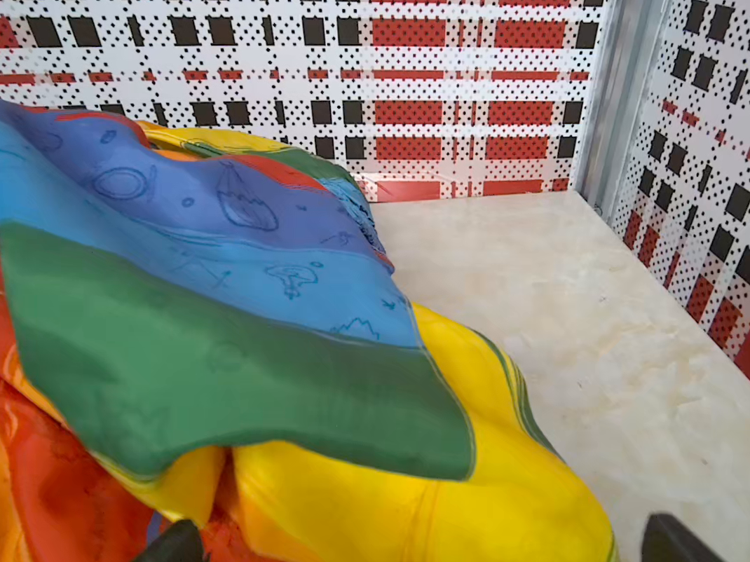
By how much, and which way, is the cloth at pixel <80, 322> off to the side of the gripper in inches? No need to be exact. 3 inches to the left.
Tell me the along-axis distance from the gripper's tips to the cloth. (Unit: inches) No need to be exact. 1 inch.
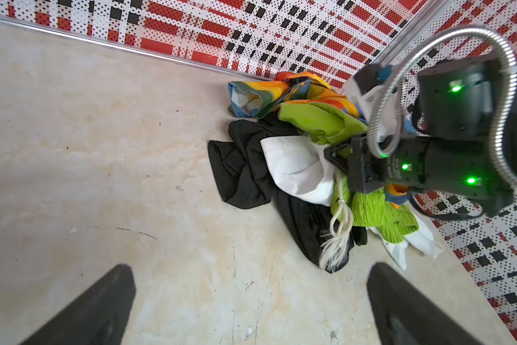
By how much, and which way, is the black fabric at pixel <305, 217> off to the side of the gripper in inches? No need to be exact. 4 inches to the right.
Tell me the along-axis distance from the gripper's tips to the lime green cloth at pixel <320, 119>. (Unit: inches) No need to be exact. 14 inches.
